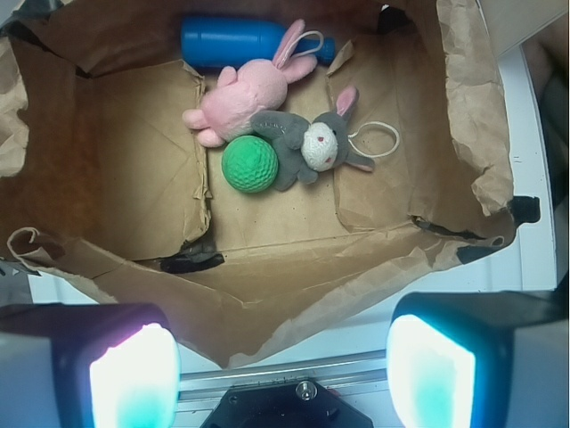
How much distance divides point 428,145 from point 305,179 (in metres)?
0.10

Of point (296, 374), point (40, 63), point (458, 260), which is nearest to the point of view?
point (458, 260)

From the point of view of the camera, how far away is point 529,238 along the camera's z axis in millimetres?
226

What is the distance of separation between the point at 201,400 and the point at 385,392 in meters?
0.15

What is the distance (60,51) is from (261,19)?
0.472ft

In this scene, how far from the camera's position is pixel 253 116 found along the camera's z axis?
0.21m

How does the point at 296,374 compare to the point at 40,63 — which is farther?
the point at 296,374

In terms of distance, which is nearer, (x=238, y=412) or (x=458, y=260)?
(x=458, y=260)

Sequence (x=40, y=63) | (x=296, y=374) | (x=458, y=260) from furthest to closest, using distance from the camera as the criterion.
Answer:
(x=296, y=374) → (x=40, y=63) → (x=458, y=260)

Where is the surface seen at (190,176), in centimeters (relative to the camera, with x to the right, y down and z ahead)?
(-6.5, -3.3, 23.7)

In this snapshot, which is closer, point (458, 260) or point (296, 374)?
point (458, 260)

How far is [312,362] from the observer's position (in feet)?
0.75

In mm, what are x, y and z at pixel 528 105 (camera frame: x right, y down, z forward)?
(221, -96, 230)

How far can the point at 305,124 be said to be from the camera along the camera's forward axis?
20.9 cm

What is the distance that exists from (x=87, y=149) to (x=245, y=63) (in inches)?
5.72

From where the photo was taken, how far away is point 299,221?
0.24 metres

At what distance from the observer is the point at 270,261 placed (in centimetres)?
23.2

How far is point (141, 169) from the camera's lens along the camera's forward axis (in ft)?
0.78

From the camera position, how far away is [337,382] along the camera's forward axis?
227mm

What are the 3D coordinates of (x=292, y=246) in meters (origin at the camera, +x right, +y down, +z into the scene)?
(0.017, 0.023, 0.236)

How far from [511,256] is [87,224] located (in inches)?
13.37

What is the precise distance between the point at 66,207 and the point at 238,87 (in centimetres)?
14.9

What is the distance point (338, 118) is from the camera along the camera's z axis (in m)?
0.21
